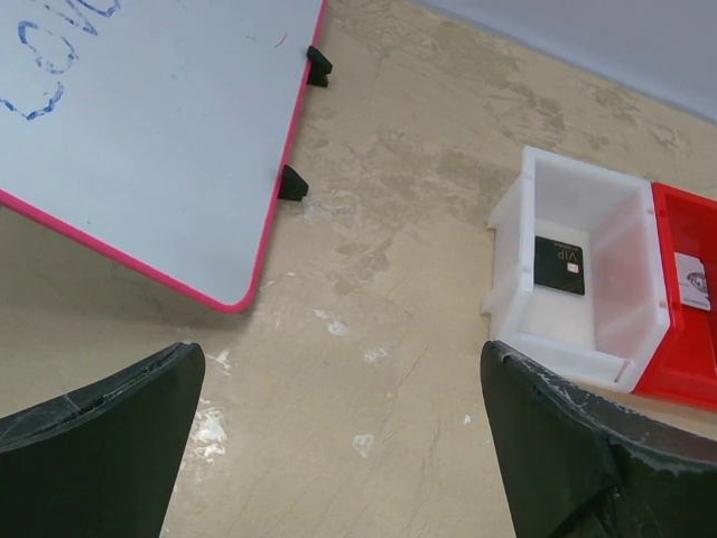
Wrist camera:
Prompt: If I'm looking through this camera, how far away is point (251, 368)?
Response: Roughly 361 mm

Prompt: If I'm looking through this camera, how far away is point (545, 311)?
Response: Roughly 428 mm

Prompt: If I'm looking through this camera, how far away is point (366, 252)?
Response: Roughly 425 mm

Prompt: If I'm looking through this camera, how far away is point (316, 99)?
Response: Roughly 498 mm

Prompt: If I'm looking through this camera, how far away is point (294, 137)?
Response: Roughly 470 mm

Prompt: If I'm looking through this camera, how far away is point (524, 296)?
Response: Roughly 345 mm

